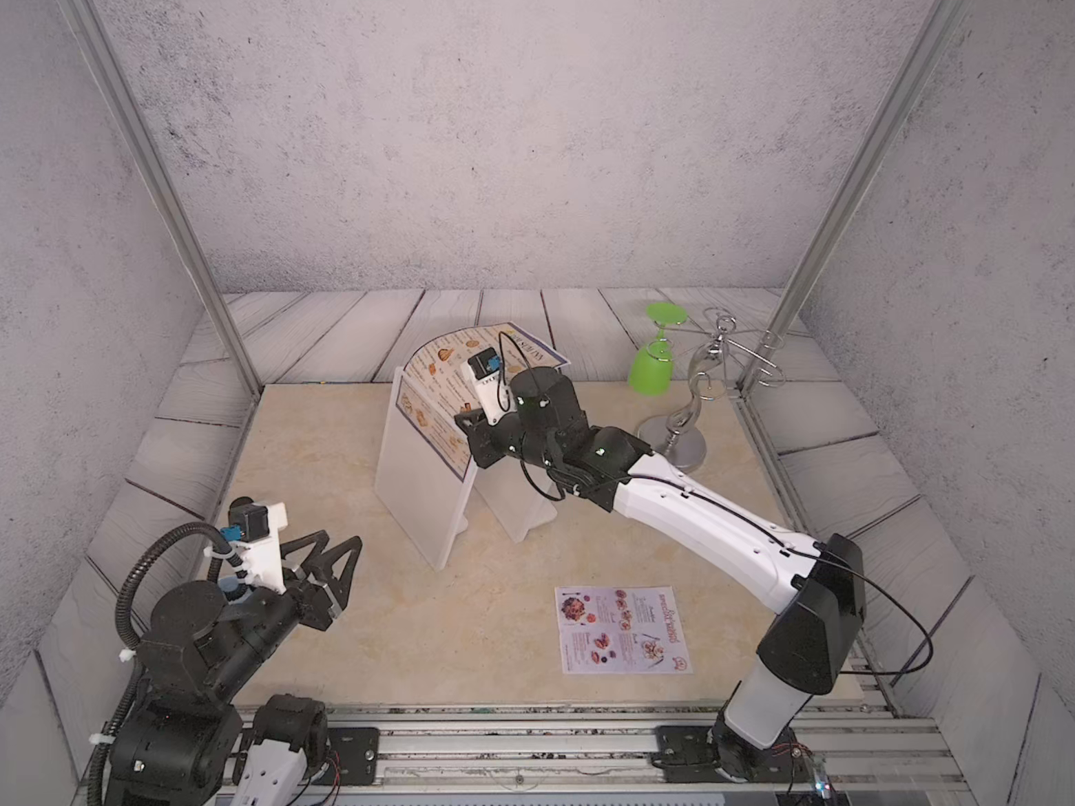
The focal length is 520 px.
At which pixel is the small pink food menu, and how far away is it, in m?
(624, 629), 0.870 m
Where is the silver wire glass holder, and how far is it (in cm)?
(735, 357), 91.0 cm
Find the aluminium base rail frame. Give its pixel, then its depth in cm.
(576, 749), 75.8 cm
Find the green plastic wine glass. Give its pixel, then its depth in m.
(651, 365), 1.024 m
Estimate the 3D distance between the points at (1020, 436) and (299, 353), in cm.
123.1
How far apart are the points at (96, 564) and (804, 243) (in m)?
1.320
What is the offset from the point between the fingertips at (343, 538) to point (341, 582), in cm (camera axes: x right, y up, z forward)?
0.9, -3.8, -4.7
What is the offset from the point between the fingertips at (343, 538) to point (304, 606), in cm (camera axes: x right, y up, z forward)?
-1.7, -4.8, -9.2
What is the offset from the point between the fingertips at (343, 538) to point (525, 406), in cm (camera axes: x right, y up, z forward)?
21.3, 15.6, -4.5
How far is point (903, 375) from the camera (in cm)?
82.4
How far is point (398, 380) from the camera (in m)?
0.877
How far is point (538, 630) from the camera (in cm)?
87.1
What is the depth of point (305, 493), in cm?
105.8
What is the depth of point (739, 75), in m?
0.792
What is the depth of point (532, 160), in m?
0.891
